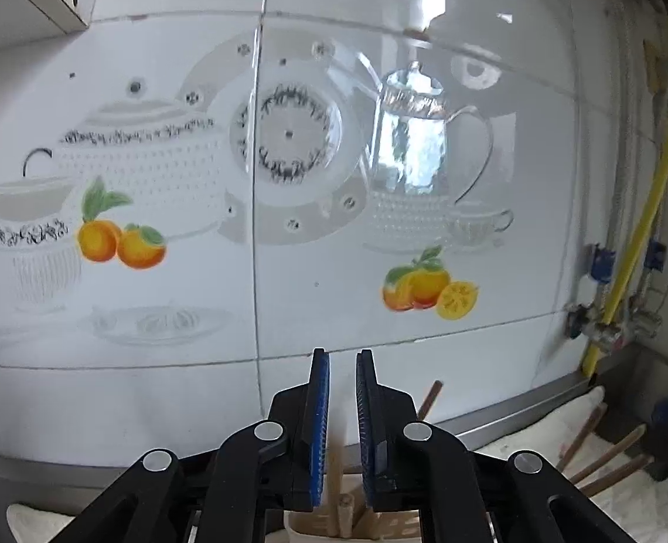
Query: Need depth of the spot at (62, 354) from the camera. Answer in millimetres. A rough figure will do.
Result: 215 mm.
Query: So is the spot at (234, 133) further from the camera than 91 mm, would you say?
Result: Yes.
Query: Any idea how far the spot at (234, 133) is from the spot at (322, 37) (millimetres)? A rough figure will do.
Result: 92 mm.
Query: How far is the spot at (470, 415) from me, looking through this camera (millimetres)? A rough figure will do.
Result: 364 mm.
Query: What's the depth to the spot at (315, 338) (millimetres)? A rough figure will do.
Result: 277 mm.
